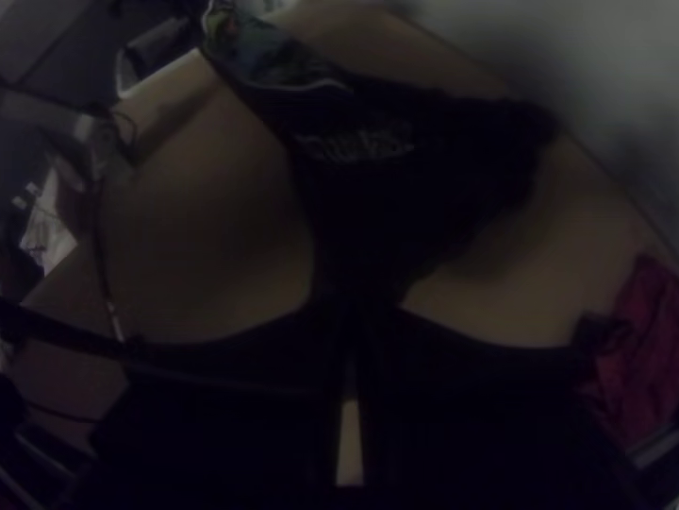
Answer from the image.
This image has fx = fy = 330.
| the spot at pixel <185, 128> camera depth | 522 millimeters. |
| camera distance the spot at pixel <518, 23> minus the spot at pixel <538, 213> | 62 millimeters. |
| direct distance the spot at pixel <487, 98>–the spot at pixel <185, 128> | 552 millimeters. |
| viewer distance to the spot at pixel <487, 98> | 473 millimeters. |
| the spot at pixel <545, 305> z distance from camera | 339 millimeters. |
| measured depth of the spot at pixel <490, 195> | 381 millimeters. |
